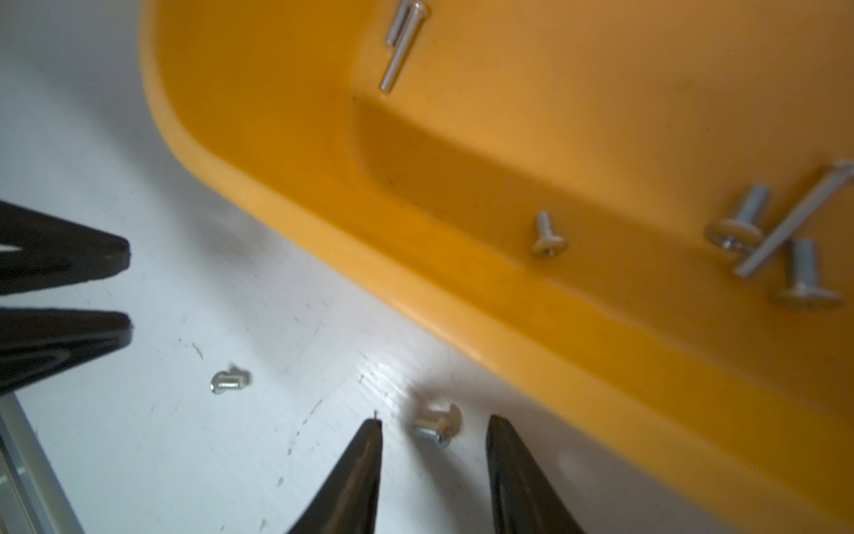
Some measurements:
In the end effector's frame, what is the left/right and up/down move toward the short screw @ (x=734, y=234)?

Right: 3.2 inches, then up: 2.3 inches

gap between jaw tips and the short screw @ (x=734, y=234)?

About 4.0 inches

